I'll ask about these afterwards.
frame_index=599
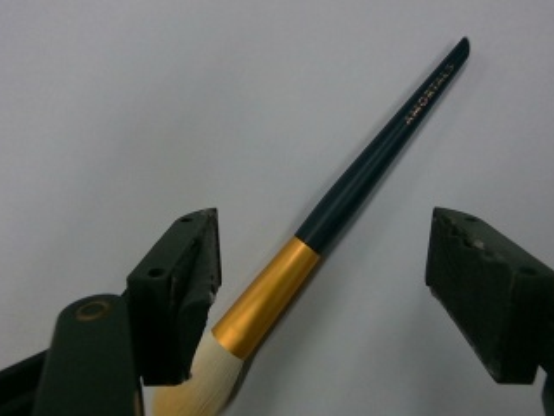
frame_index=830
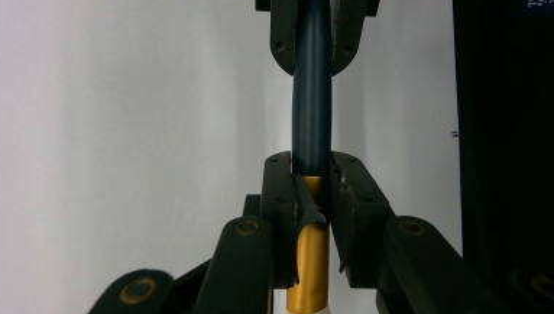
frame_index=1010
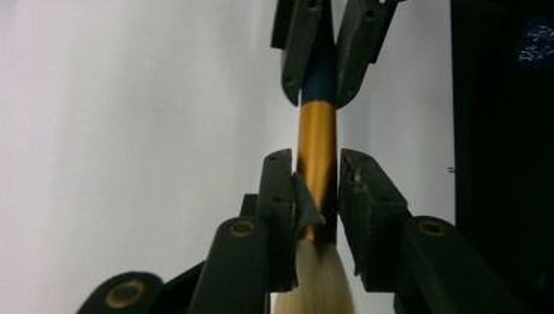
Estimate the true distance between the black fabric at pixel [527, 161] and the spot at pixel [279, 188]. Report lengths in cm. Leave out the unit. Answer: 18.9
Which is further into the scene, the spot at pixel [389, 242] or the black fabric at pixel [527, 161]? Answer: black fabric at pixel [527, 161]
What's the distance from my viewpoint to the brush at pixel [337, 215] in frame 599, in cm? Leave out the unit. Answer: 14.0
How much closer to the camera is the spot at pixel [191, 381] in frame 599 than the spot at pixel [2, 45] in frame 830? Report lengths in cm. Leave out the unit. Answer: 5.1
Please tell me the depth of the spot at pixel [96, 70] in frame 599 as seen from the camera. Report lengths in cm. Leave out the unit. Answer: 17.7
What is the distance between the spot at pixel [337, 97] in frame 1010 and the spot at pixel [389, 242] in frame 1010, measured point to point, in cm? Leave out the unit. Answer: 6.2
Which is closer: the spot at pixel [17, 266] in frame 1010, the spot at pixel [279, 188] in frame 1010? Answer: spot at pixel [279, 188] in frame 1010
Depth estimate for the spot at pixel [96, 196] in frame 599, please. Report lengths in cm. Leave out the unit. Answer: 16.5
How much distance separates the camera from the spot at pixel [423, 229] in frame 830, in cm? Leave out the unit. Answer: 6.4
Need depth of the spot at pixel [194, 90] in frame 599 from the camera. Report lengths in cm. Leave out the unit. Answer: 16.8
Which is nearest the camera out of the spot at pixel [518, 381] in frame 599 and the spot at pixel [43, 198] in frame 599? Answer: spot at pixel [518, 381] in frame 599
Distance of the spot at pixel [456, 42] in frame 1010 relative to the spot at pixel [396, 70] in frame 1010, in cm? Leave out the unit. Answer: 4.5
